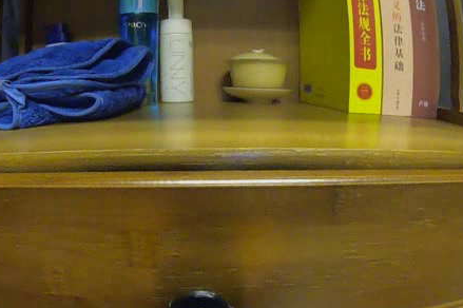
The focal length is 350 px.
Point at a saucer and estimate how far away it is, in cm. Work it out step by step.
Location: (252, 93)
Endpoints: (228, 93), (286, 95)
Span in pixels = √((286 − 228)² + (95 − 93)²) = 58 px
True span ≈ 7.4 cm
Depth = focal length × true span / span in pixels = 350 × 7.4 / 58 = 44.7 cm
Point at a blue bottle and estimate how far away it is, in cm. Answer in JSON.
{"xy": [139, 3], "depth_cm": 38.7}
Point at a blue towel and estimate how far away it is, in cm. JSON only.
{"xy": [74, 80], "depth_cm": 23.8}
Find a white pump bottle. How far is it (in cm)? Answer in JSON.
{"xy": [176, 30], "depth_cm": 41.9}
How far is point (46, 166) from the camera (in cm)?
14.4
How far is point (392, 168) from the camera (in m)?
0.140
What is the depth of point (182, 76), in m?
0.444
